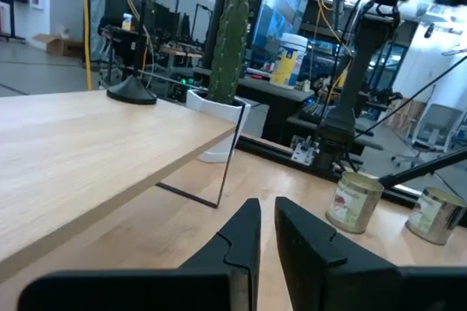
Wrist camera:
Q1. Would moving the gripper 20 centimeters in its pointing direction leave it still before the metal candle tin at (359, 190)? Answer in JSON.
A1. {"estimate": true}

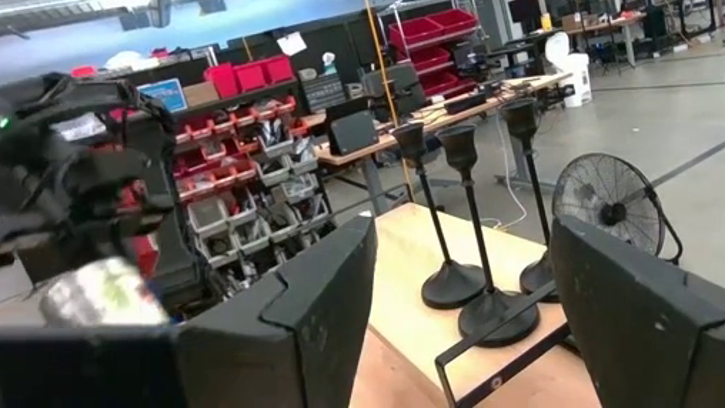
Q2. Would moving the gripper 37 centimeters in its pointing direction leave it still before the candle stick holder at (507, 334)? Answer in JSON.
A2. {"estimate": false}

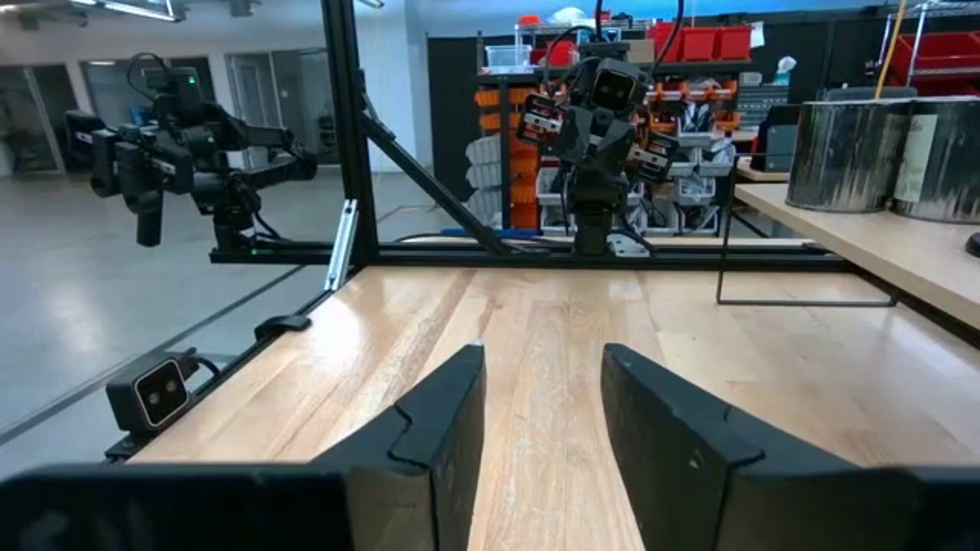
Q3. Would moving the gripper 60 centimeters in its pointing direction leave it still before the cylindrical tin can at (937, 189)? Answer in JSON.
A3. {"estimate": false}

